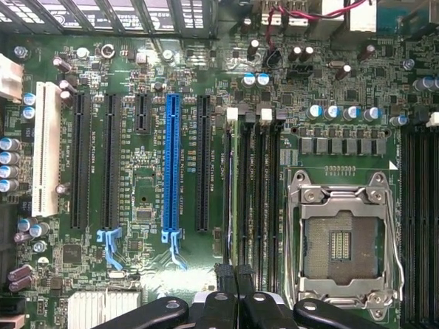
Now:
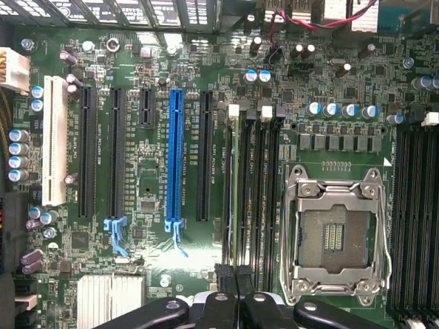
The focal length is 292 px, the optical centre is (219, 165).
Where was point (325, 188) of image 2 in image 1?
[329, 193]
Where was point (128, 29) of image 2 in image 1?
[123, 36]
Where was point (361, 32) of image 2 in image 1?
[359, 32]
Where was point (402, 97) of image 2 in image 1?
[404, 98]
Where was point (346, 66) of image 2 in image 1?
[345, 67]
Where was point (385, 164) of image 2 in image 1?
[391, 167]
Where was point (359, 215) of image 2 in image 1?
[366, 221]
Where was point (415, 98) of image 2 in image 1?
[418, 99]
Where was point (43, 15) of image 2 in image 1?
[37, 21]
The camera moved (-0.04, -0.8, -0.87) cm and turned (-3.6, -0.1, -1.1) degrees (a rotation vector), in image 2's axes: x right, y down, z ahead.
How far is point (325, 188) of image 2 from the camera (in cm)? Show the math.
Match in image 1: (329, 193)
Lens distortion: small
With the camera's turn undone = (329, 193) rotated by (3.6, 0.1, 1.1) degrees = (329, 177)
Disparity in y = 177 - 188 = -11 px
Pixels from centre = 177 - 165 = 12 px
Depth = (focal length * move down - pixels from centre * move ahead) / disparity = (292 * (-0.8) - 12 * (-0.87)) / (-11) = (-233.6 - (-10.44)) / (-11) = -223.16 / (-11) = 20.3 cm
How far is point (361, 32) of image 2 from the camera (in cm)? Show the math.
Match in image 1: (359, 32)
Lens distortion: small
With the camera's turn undone = (359, 32) rotated by (3.6, 0.1, 1.1) degrees = (367, 12)
Disparity in y = 12 - 32 = -20 px
Pixels from centre = 12 - 165 = -153 px
Depth = (focal length * move down - pixels from centre * move ahead) / disparity = (292 * (-0.8) - (-153) * (-0.87)) / (-20) = (-233.6 - 133.11) / (-20) = -366.71 / (-20) = 18.3 cm
